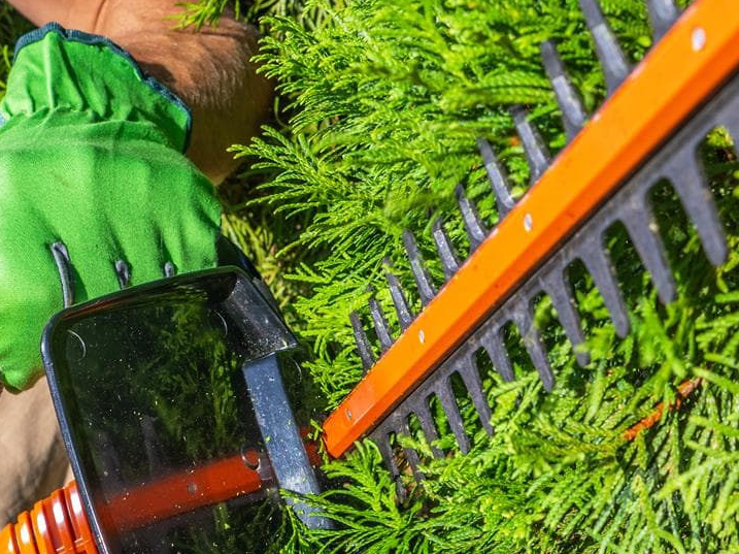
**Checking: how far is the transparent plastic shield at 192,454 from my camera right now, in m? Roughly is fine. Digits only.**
0.58

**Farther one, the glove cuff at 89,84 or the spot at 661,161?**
glove cuff at 89,84

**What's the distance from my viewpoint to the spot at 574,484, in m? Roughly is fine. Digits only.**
0.48

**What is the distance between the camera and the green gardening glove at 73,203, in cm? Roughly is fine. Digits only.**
63

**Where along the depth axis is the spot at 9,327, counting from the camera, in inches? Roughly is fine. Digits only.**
24

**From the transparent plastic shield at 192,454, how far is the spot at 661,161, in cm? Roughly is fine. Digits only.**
26

